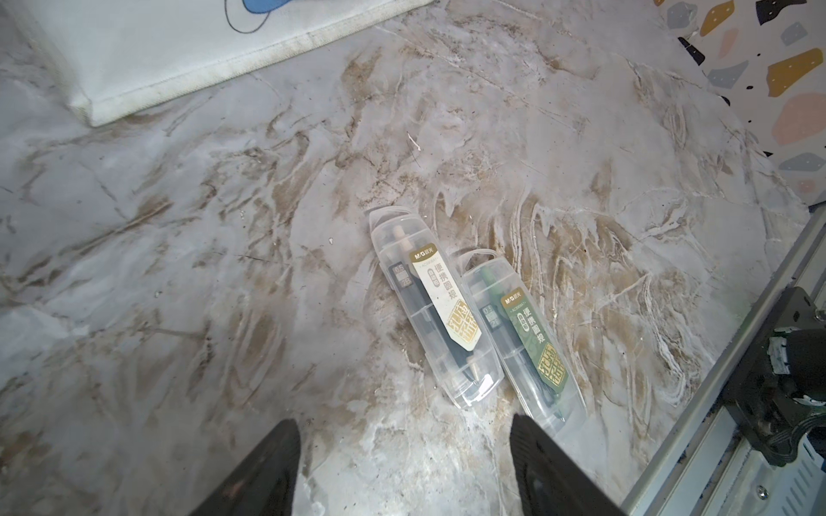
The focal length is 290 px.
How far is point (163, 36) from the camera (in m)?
0.178
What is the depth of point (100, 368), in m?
0.153
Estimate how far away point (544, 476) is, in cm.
7.2
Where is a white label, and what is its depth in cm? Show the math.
Pixel: (428, 264)
Opposite edges: (421, 248), (473, 348)
Apparent size = √((473 − 421)² + (348 − 248)²) = 113 px
Real size ≈ 7.3 cm
Depth = focal length × real size ÷ apparent size = 290 × 7.3 ÷ 113 = 18.7 cm
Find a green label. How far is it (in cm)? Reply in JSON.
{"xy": [517, 307], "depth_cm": 21.1}
